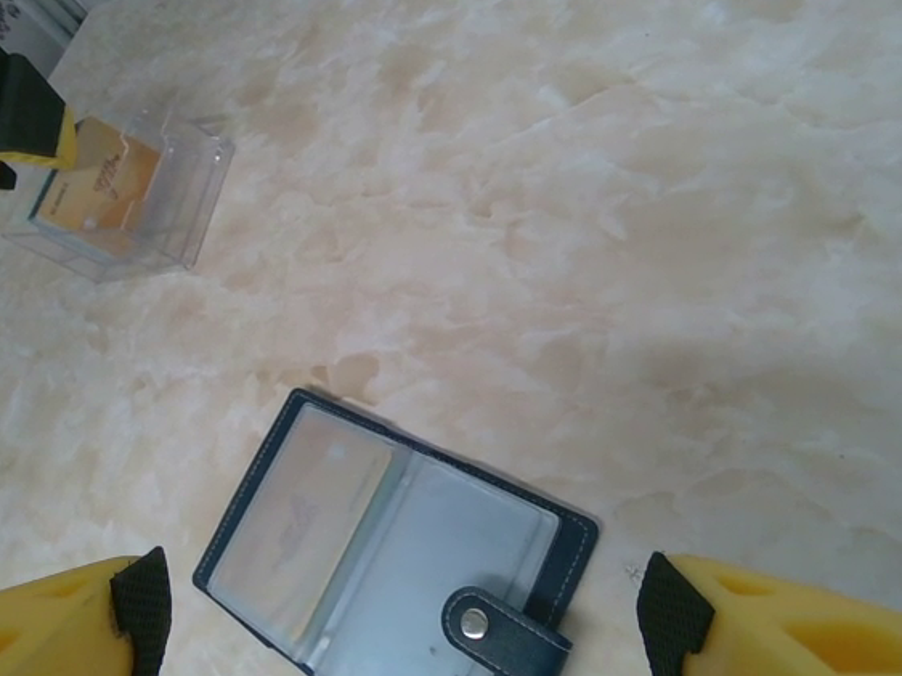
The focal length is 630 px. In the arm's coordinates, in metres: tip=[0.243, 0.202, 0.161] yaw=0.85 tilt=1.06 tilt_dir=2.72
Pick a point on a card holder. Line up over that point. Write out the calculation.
Card holder: at (400, 570)
Where the gripper would land: (607, 659)
Error right in the picture ≈ -0.071 m
Error up in the picture ≈ 0.034 m
Picture right, in the arm's axes = (cos(yaw), sin(yaw)) = (cos(0.85), sin(0.85)) = (0.660, 0.751)
Picture up, in the arm's axes = (-sin(yaw), cos(yaw)) = (-0.751, 0.660)
Move = error right × picture right + error up × picture up = -0.071 × (0.660, 0.751) + 0.034 × (-0.751, 0.660) = (-0.072, -0.031) m
Goal = tip + move = (0.243, 0.202) + (-0.072, -0.031) = (0.171, 0.171) m
Distance to move = √((-0.072)² + (-0.031)²) = 0.078 m
Lined up to begin with (within 0.02 m)? 0.078 ≥ 0.02, so no
